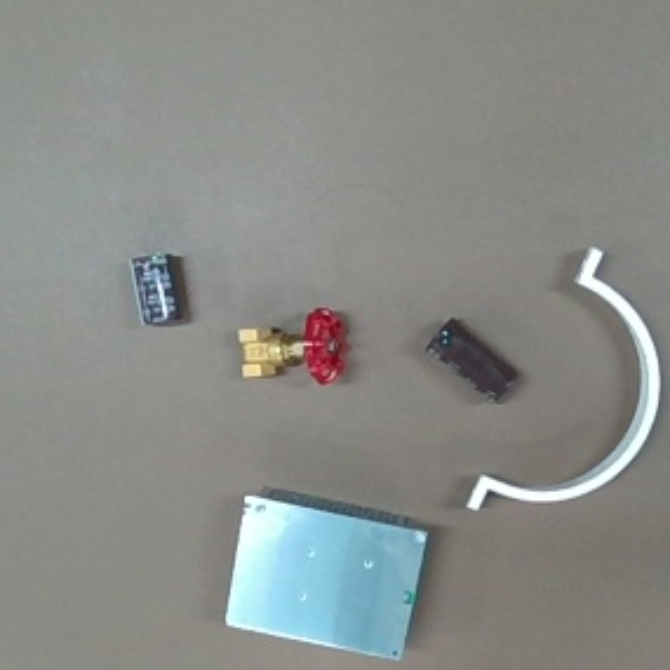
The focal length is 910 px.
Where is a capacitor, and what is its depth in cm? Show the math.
Pixel: (471, 358)
Opposite edges: (437, 332), (511, 391)
Apparent size = sqrt((511 - 437)^2 + (391 - 332)^2) = 95 px
Physical size: about 6.5 cm
Depth = focal length * physical size / apparent size = 910 * 6.5 / 95 = 62.3 cm
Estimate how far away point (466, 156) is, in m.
0.629
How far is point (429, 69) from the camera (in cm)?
62.0
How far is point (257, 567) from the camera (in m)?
0.652
